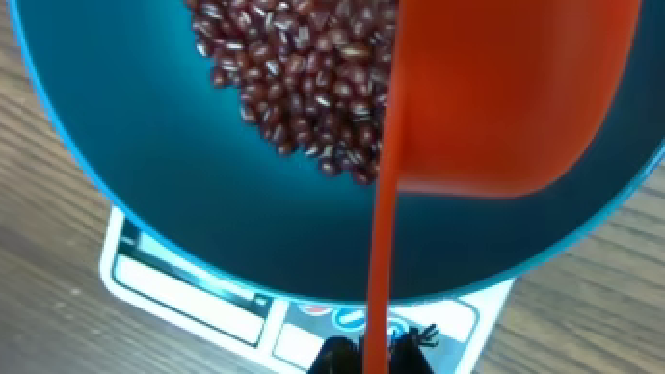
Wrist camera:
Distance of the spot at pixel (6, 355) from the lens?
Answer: 30.4 centimetres
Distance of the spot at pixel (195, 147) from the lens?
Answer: 18.4 centimetres
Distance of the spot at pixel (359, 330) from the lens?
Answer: 23.9 centimetres
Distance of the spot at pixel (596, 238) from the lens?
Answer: 23.0 centimetres
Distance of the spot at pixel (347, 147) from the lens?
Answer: 19.1 centimetres
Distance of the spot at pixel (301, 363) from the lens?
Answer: 25.1 centimetres
